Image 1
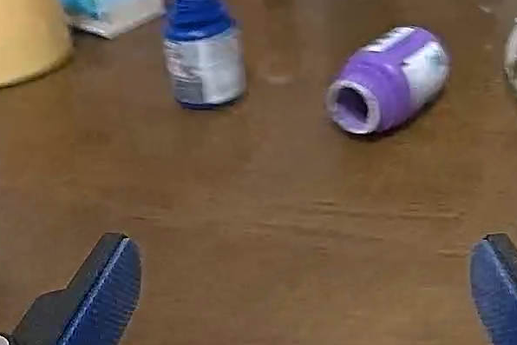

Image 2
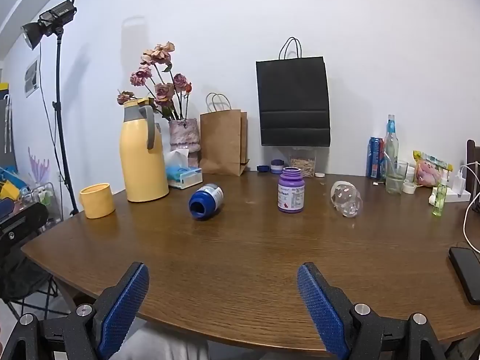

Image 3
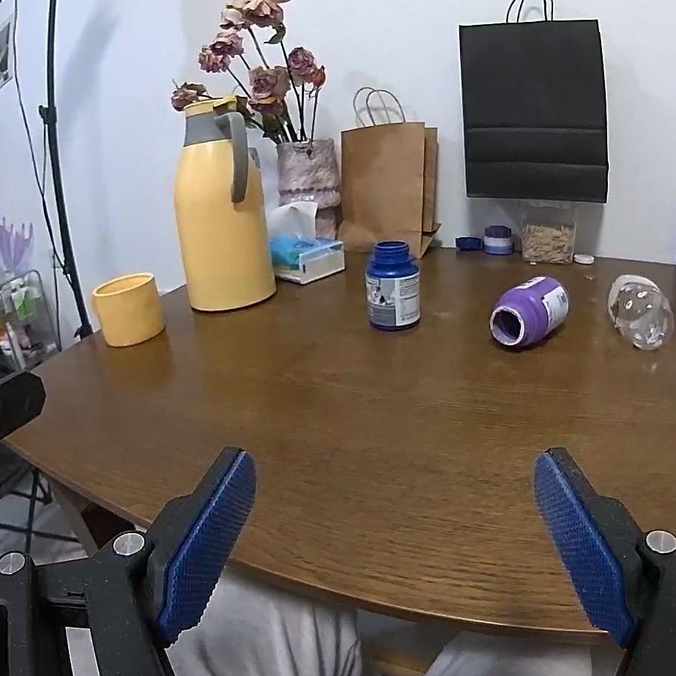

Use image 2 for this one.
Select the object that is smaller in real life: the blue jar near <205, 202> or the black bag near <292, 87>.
the blue jar
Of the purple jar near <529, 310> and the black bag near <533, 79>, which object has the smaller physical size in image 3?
the purple jar
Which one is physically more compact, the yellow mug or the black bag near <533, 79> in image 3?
the yellow mug
